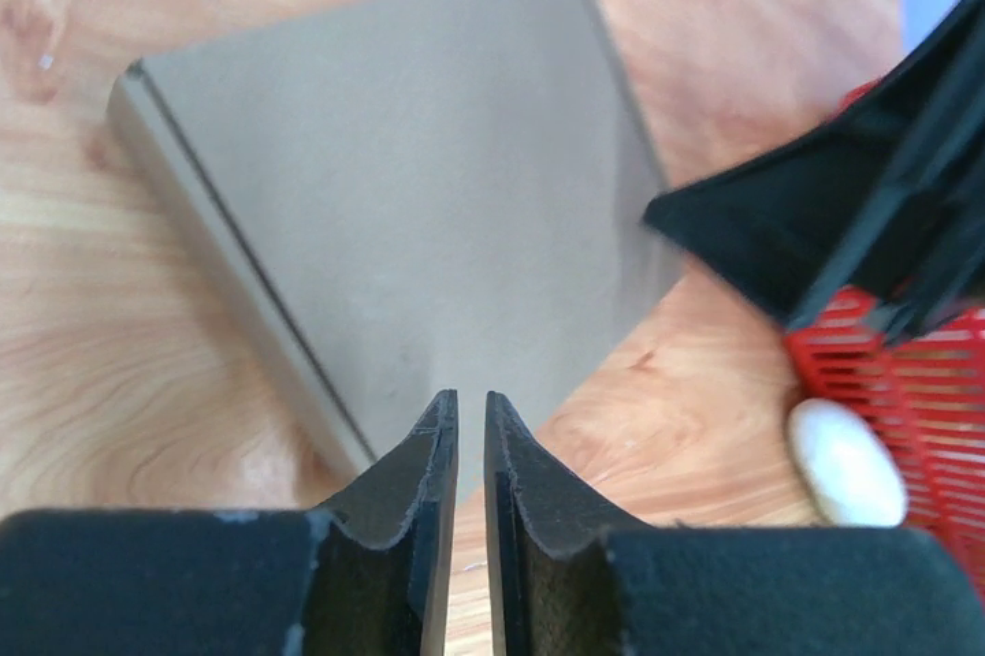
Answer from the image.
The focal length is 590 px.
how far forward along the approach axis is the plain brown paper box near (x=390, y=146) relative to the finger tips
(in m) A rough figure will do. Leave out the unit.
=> 0.08
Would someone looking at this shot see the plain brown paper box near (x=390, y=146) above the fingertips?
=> yes
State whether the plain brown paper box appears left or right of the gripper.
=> left
